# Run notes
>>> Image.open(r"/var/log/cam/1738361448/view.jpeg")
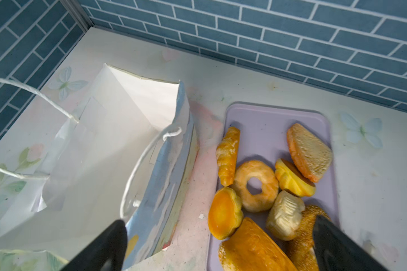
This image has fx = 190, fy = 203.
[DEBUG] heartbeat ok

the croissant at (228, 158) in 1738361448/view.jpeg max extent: 13 cm.
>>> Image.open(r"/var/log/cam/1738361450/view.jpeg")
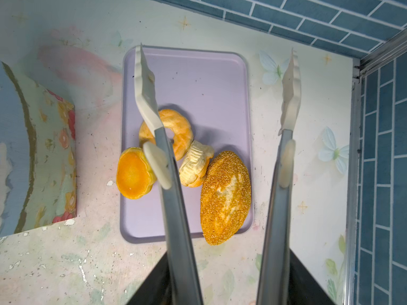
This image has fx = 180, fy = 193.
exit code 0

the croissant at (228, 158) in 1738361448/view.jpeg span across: 5 cm.
